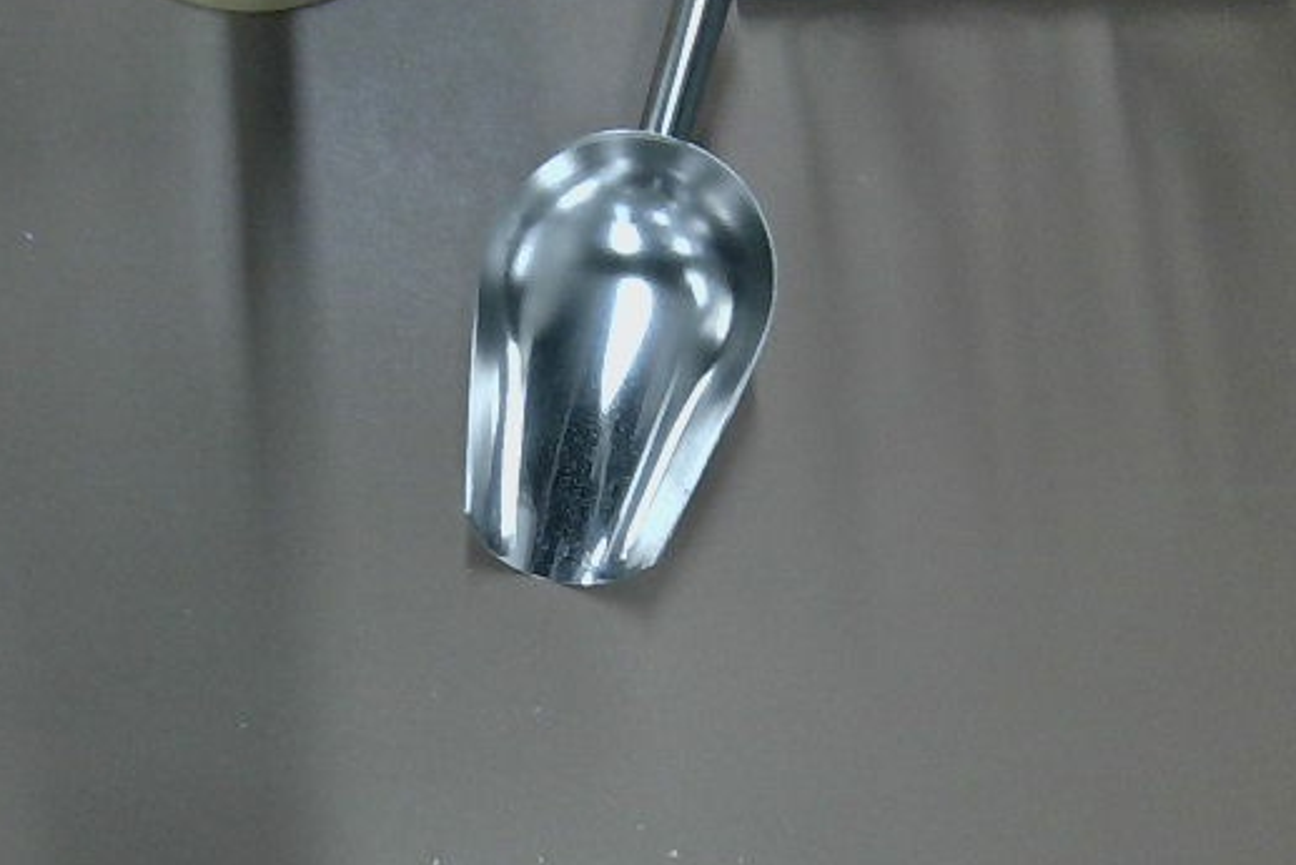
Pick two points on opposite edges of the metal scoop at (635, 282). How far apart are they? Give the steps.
True size: about 9.5 cm
Edges: (487, 250), (768, 312)
Size in pixels = sqrt((768 - 487)^2 + (312 - 250)^2) = 288 px
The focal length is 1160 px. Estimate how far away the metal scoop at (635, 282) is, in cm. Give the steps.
Depth = focal length * true size / size in pixels = 1160 * 9.5 / 288 = 38.3 cm
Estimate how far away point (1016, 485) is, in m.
0.417
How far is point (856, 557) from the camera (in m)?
0.412
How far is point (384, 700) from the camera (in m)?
0.402
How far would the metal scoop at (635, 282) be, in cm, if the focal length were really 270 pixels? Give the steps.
Depth = focal length * true size / size in pixels = 270 * 9.5 / 288 = 8.9 cm
